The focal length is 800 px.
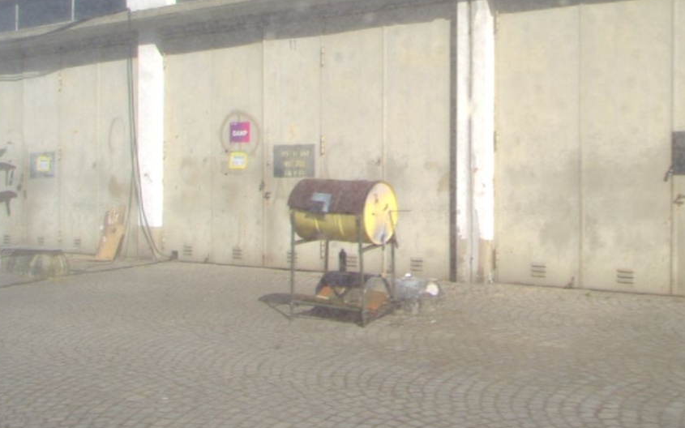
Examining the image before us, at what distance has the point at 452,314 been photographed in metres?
7.96

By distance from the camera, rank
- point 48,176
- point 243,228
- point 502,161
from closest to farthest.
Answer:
point 502,161 < point 243,228 < point 48,176

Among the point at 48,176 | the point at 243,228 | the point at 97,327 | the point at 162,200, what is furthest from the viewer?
the point at 48,176

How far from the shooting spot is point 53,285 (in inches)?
418

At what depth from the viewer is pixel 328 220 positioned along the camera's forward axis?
297 inches

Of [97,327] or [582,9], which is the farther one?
[582,9]

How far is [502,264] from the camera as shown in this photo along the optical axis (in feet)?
32.4

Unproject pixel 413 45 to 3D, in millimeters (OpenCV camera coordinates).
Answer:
(974, -2170, 10562)

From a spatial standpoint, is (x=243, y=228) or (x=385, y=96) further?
(x=243, y=228)

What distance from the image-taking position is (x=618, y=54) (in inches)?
352

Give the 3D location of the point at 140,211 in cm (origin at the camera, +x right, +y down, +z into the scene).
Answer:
(-333, -5, 1360)

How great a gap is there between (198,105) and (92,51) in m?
2.78

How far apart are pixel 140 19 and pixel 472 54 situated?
6100mm

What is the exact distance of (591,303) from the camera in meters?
8.72

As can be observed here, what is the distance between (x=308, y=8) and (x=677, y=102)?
547 centimetres

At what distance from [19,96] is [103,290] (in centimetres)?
713

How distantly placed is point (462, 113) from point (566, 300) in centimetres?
264

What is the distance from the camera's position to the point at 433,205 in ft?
34.3

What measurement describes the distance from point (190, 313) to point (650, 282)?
507 centimetres

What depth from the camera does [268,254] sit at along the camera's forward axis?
12128 mm

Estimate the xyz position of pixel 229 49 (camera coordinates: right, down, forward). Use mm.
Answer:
(-1757, -2488, 12547)

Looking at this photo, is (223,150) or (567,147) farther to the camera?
(223,150)

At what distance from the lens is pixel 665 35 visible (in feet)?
28.3
